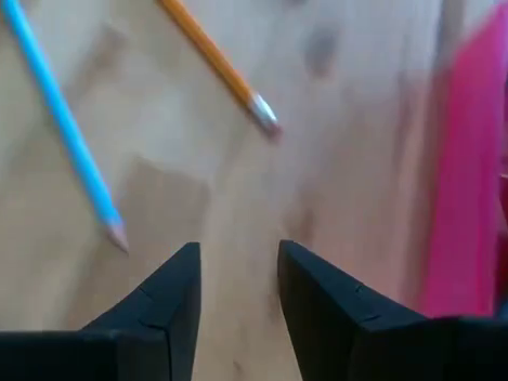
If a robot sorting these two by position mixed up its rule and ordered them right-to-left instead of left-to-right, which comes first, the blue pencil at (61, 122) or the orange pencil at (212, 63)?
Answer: the orange pencil
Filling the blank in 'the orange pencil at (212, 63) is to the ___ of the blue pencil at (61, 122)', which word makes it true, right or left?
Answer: right
